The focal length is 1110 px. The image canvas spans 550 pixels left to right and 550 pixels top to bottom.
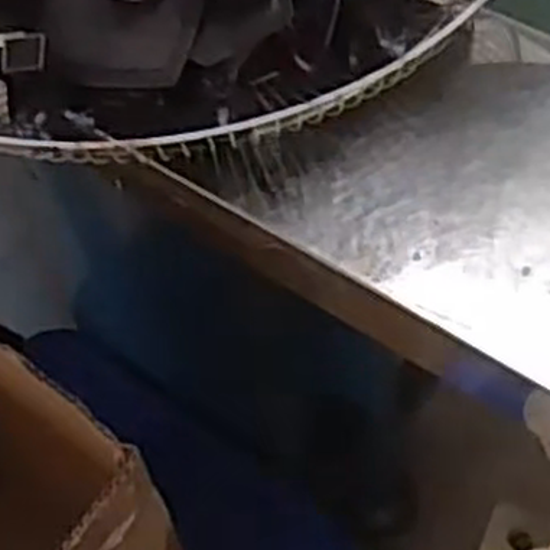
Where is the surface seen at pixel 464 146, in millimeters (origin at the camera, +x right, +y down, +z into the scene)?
(99, -67, 578)

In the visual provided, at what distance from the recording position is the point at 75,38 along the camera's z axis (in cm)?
52.8

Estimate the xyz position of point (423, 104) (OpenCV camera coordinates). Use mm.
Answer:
(81, -93, 599)

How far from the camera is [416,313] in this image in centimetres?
52.1

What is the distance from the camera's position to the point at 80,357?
3.741 feet

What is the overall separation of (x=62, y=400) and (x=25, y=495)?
1.091 ft

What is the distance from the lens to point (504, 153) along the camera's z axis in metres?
0.572

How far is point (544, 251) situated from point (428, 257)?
56 mm

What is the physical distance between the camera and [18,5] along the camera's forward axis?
54.0 cm

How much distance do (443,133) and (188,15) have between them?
15.7 cm

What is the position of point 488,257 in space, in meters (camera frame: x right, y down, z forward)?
(0.103, -0.009, 0.537)

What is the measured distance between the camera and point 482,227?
548 millimetres

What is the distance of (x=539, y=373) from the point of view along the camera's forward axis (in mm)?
498

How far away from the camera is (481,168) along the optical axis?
0.568 m

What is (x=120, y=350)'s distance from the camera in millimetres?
1132

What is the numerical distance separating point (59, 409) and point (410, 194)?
25.2cm
